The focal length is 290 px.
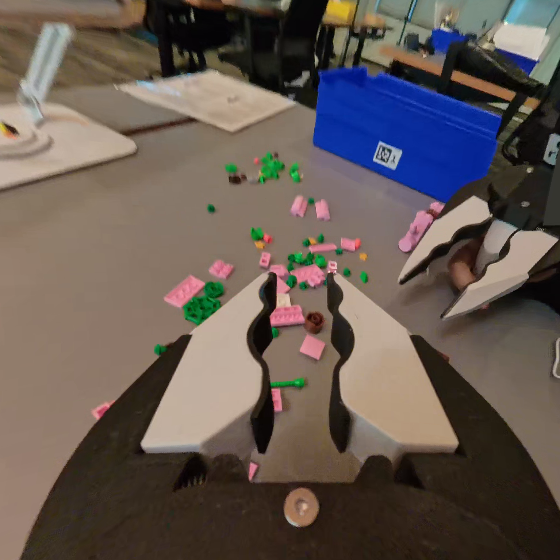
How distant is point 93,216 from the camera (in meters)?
0.302

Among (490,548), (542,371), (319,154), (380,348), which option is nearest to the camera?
(490,548)

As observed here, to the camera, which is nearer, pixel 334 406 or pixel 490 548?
pixel 490 548

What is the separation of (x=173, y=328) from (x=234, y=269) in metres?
0.081

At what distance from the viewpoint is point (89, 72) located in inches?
109.76

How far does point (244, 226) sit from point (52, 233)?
0.167 meters

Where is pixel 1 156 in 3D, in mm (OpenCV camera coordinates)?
(-280, -122, 339)

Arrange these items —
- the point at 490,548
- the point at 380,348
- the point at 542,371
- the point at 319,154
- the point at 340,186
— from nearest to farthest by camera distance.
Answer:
the point at 490,548, the point at 380,348, the point at 542,371, the point at 340,186, the point at 319,154

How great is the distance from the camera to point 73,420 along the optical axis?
0.556 feet

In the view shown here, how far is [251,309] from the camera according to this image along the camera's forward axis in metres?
0.107

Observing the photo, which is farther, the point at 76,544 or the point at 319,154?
the point at 319,154

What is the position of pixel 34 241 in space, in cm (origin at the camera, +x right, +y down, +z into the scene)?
(-20.1, -2.9, 26.6)

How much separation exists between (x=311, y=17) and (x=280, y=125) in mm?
1980

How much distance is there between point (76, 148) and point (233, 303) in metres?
0.382

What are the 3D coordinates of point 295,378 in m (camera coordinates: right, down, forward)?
(0.011, 0.072, 0.206)

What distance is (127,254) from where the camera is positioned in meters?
0.272

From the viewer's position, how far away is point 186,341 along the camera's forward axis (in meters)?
0.094

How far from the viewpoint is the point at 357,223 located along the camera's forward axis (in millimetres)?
379

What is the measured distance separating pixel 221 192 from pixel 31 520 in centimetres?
32.5

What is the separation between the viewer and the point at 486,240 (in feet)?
0.815

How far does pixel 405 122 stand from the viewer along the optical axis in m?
0.437

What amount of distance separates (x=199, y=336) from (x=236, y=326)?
0.012 m
